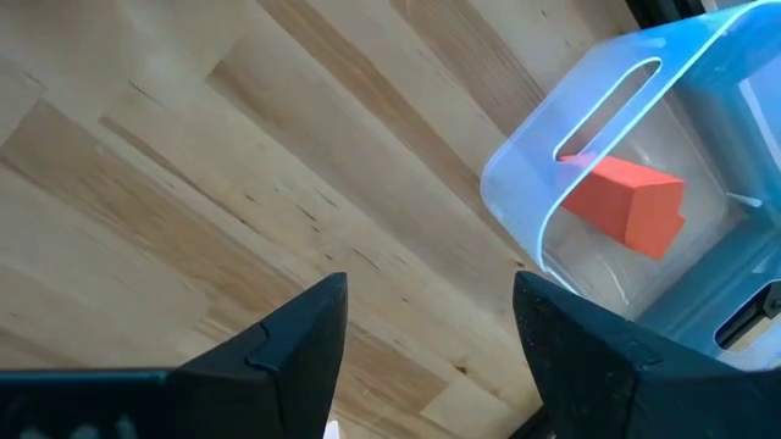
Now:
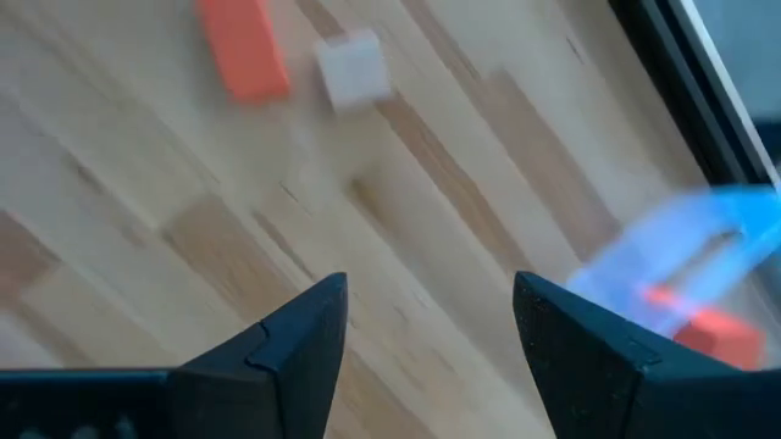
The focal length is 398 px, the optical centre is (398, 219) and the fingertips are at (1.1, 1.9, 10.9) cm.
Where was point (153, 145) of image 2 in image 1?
out of view
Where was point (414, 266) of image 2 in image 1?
[310, 160]
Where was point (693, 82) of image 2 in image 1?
out of view
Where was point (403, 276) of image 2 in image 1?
[301, 173]
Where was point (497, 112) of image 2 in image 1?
out of view
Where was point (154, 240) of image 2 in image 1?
out of view
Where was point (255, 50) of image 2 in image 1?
out of view
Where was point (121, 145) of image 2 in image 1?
out of view
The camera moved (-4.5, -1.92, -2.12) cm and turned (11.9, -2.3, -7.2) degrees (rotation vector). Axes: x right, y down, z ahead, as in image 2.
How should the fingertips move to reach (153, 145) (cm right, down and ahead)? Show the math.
Match in image 1: out of view, so can't triangulate
Depth ≈ 20.2 cm
Right of the camera ≈ -12.6 cm
Down from the camera ≈ -3.8 cm
Offset = (right, down, depth) − fingertips = (-12.6, -3.8, 20.2) − (1.1, 1.9, 10.9) = (-13.7, -5.7, 9.3) cm
Between the fingers? no
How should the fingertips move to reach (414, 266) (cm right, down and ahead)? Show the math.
Match in image 1: (310, 160)
Lens distortion: small
Without the rotation = (310, 160) rotated by (-11.9, 2.3, 7.2) degrees = (330, 234)
Parallax in x = 330 − 414 = -84 px
Pixels from centre = 330 − 398 = -68 px
Depth = (focal length × move right − pixels from centre × move ahead) / parallax = (398 × (-4.5) − (-68) × (-2.12)) / (-84) = (-1791 − 144.16) / (-84) = -1935.16 / (-84) = 23.0 cm
Right of the camera = (x − centre x) × depth / focal length = (414 − 398) × 23.0 / 398 = 0.9 cm
Down from the camera = (y − centre y) × depth / focal length = (266 − 219) × 23.0 / 398 = 2.7 cm
Offset = (right, down, depth) − fingertips = (0.9, 2.7, 23.0) − (1.1, 1.9, 10.9) = (-0.2, 0.8, 12.1) cm
Between the fingers? no
